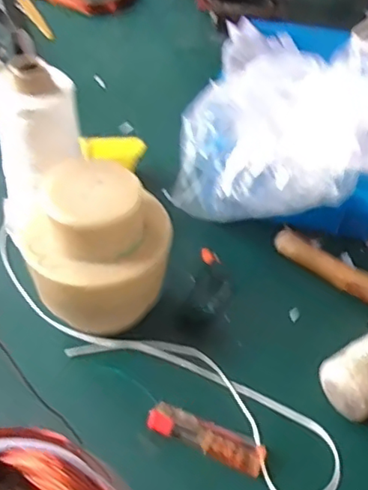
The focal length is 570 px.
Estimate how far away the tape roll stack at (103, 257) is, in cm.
44.5
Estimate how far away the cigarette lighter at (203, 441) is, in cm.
41.9
